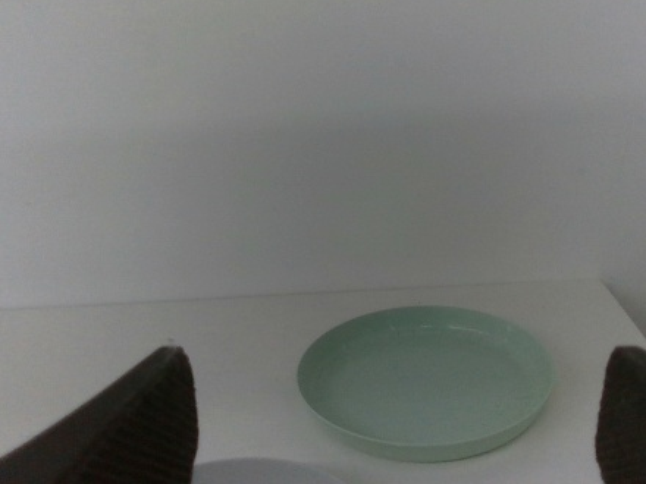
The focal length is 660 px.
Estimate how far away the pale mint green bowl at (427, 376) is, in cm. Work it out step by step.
Physical span ≈ 18.1 cm
Opposite edges: (298, 384), (551, 384)
Apparent span = 551 - 298 = 253 px
Depth = focal length · physical span / apparent span = 660 · 18.1 / 253 = 47.2 cm
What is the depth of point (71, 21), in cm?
57.1
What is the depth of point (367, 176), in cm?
61.7
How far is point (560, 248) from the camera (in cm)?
64.0
